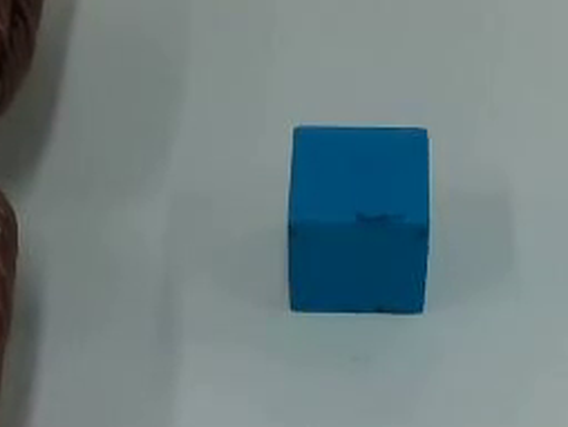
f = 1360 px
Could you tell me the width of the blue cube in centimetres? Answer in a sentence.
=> The breadth of the blue cube is about 4.7 centimetres.
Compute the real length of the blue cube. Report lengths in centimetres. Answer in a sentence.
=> The real-world length of the blue cube comes to approximately 6.6 centimetres.
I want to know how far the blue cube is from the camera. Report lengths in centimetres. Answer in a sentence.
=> From the lens, the blue cube is about 47.4 centimetres away.
